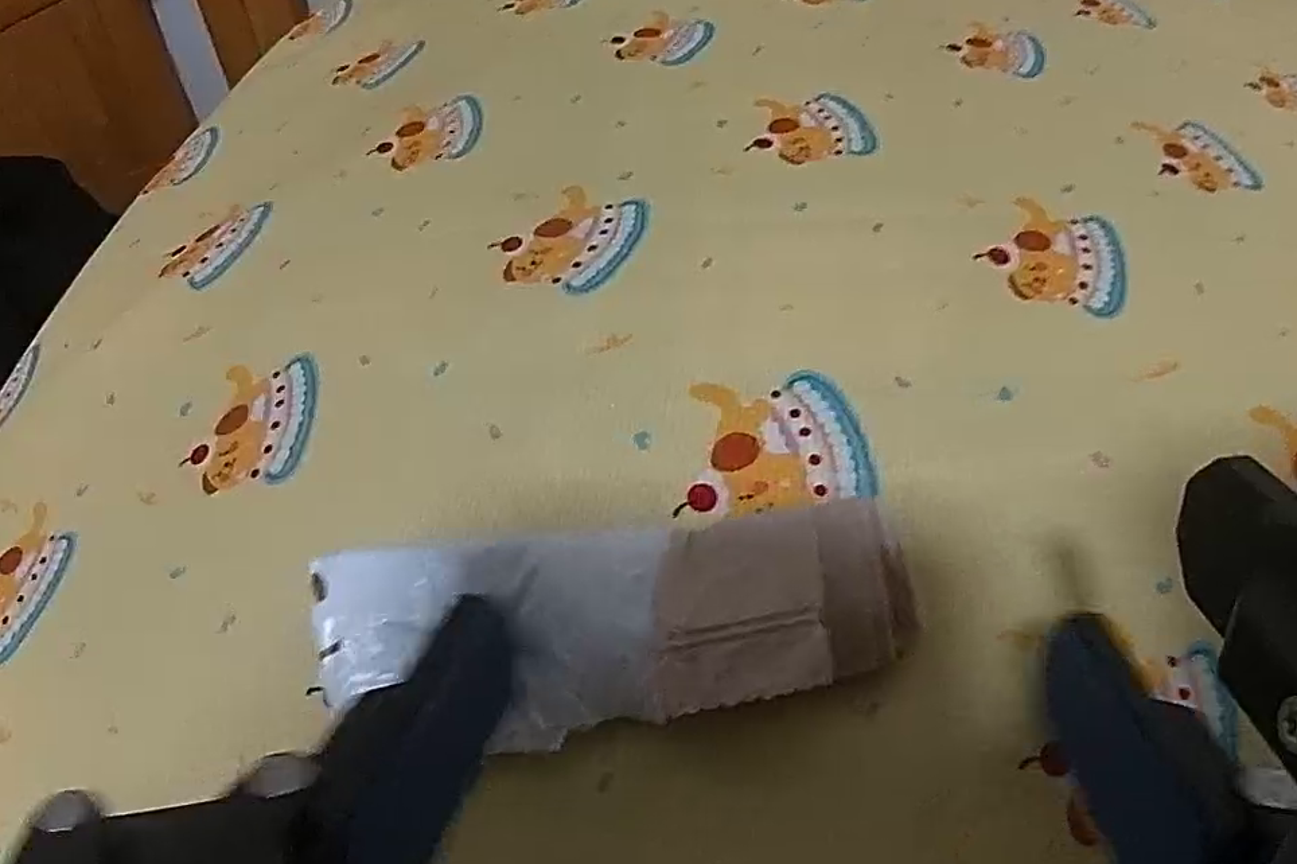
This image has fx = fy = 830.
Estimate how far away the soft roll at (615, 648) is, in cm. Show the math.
Physical span ≈ 2.9 cm
Endpoints: (603, 530), (623, 719)
Span in the image = √((623 - 603)² + (719 - 530)²) = 190 px
Distance = focal length × physical span / span in the image = 830 × 2.9 / 190 = 12.7 cm
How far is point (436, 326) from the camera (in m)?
0.178
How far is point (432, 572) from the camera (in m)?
0.117
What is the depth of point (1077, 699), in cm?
9.1
